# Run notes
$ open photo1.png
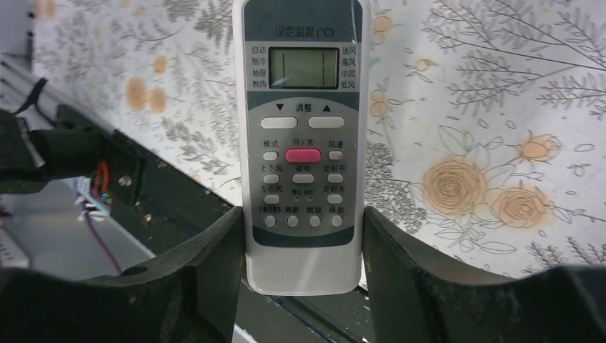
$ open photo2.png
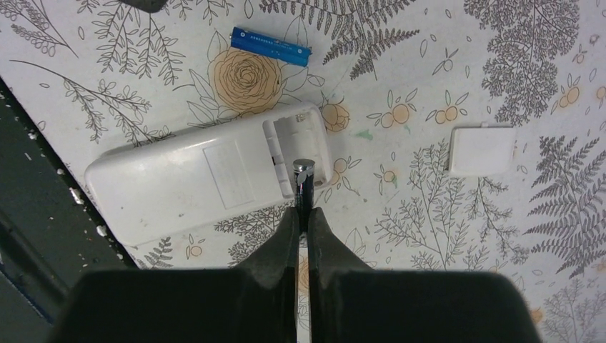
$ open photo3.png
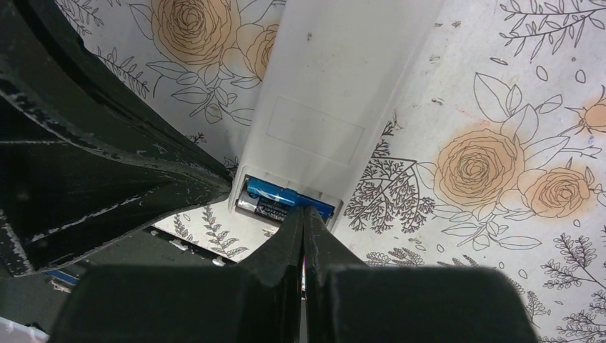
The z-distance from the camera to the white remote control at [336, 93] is 12.1 centimetres.
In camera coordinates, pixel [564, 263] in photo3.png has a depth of 16.1 centimetres.
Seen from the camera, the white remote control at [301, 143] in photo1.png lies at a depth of 12.6 centimetres.
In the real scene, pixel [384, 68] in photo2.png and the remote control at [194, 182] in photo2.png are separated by 13.1 centimetres, point to point.
